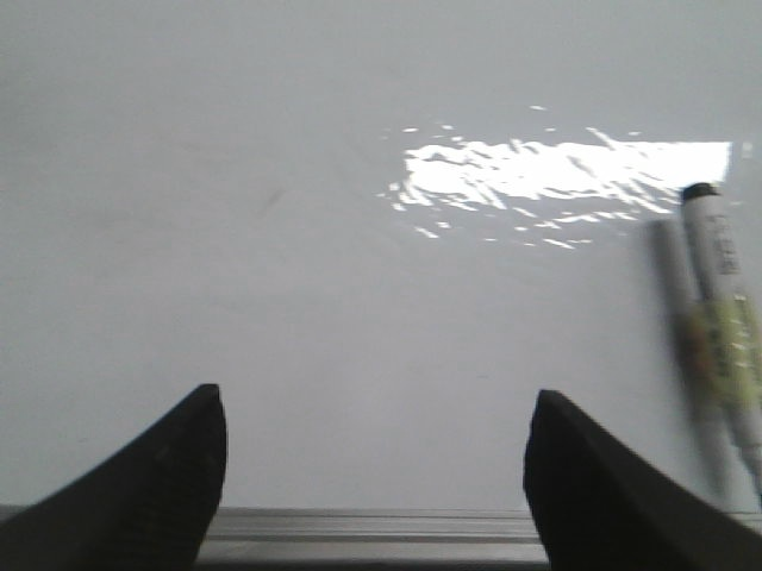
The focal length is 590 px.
In the unaltered camera image, is the black cap near (703, 189) to the right or left of the gripper?
[A] right
[B] left
A
A hand reaching in from which edge of the photo is more likely to knock the black cap near (703, 189), left or right?
[A] right
[B] left
A
